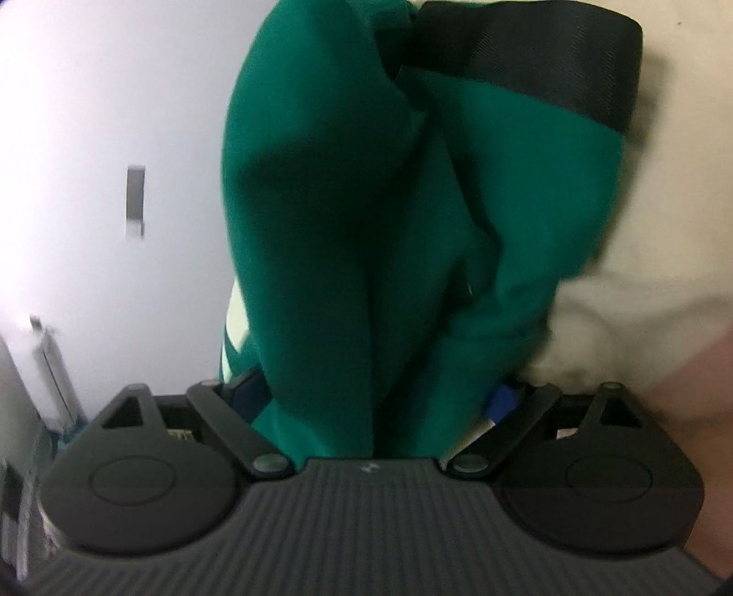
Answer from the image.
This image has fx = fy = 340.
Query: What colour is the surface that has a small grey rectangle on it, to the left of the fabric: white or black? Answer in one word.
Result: White
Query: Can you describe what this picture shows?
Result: A piece of green fabric with a black band sits between the two dark fingers of a gripper, with a pale grey surface on the left and beige material on the right.
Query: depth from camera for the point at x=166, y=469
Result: 0.05 m.
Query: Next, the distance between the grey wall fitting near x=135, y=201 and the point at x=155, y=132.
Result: 0.33 m.
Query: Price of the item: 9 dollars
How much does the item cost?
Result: The item costs 9 dollars.
